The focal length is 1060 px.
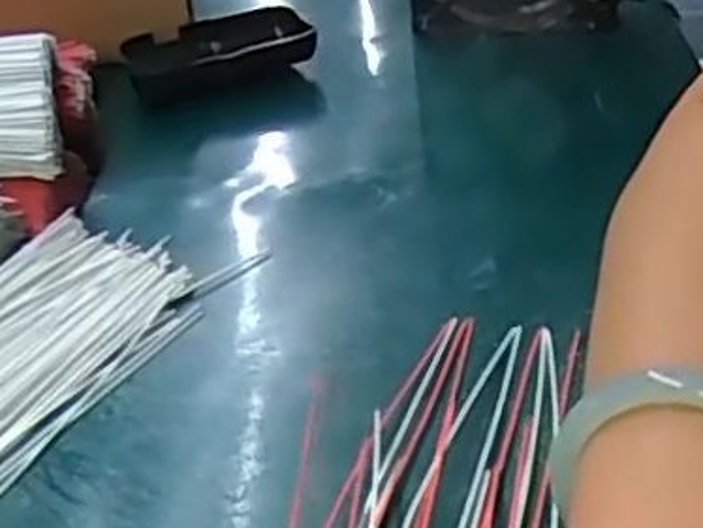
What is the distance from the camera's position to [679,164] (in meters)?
0.376

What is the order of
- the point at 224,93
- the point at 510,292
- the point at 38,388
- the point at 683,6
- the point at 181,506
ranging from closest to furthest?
1. the point at 181,506
2. the point at 38,388
3. the point at 510,292
4. the point at 224,93
5. the point at 683,6

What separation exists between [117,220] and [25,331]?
0.088 meters

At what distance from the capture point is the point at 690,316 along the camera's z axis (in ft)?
1.138

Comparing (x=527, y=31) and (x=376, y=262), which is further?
(x=527, y=31)

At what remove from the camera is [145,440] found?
37.3 cm

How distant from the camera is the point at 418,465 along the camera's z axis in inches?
13.96

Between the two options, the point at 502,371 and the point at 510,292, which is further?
the point at 510,292

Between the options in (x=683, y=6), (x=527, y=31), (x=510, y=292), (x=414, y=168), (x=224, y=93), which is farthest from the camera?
(x=683, y=6)

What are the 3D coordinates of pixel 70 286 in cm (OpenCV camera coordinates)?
(-11.5, 0.9, 42.8)

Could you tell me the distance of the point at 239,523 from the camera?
1.127 ft

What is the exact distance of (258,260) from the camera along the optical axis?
1.489 feet

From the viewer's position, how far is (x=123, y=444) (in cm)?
37.1

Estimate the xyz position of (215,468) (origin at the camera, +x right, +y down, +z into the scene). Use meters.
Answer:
(-0.047, 0.069, 0.364)

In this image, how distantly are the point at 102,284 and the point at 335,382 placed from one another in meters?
0.110

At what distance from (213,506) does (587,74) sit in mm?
392

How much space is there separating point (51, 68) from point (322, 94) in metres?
0.172

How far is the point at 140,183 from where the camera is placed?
512mm

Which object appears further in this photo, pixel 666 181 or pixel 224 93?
pixel 224 93

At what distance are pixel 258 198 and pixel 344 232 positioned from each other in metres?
0.046

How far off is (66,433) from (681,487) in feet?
0.685

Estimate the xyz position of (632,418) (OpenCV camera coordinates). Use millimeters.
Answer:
(73, 40, 291)

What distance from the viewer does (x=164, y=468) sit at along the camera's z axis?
0.364 metres
